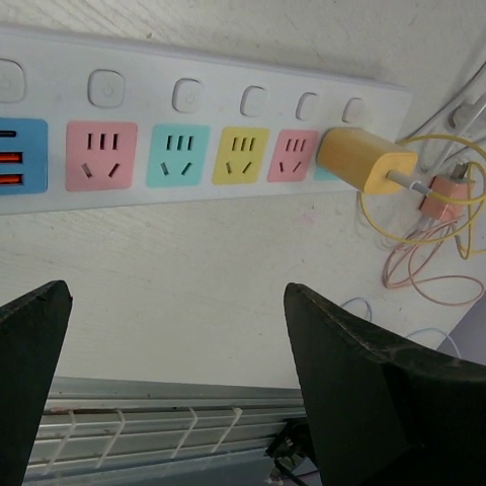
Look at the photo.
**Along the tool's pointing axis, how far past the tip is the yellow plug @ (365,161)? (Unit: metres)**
0.105 metres

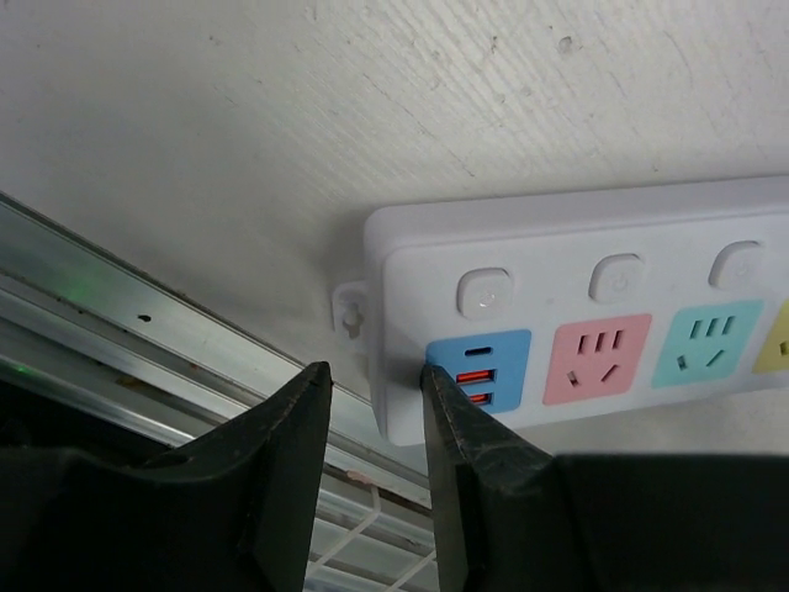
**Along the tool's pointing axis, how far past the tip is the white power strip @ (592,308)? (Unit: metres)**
0.009 metres

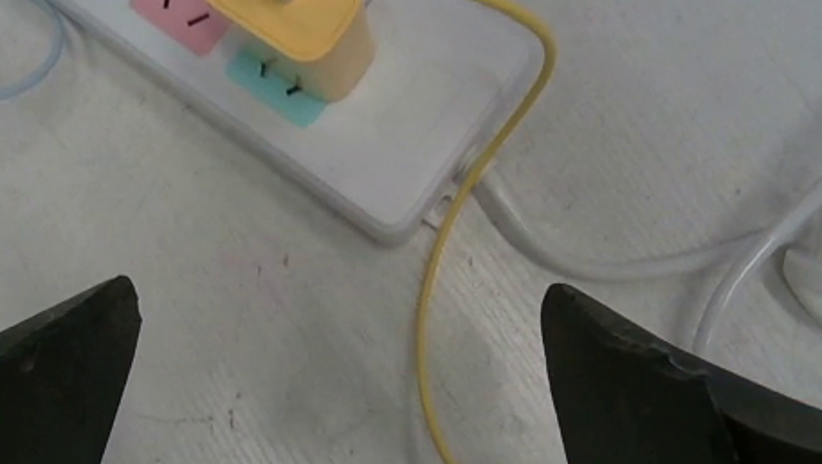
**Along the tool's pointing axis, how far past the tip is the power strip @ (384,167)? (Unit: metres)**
0.070 metres

